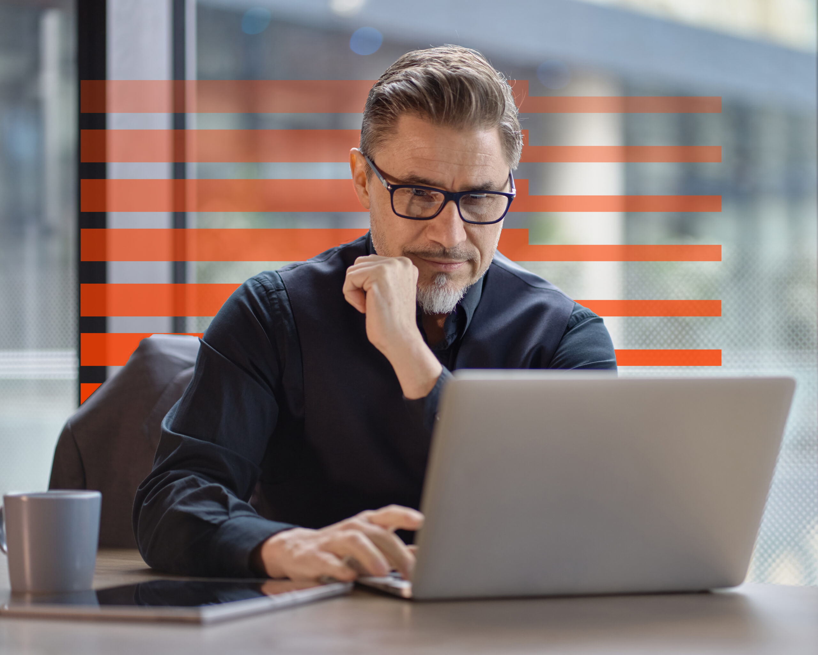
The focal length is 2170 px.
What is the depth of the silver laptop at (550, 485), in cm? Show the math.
Opposite edges: (362, 580), (793, 381)
Real span ≈ 42.6 cm
Apparent span = √((793 - 362)² + (580 - 381)²) = 475 px
Depth = focal length · real span / apparent span = 2170 · 42.6 / 475 = 194.6 cm
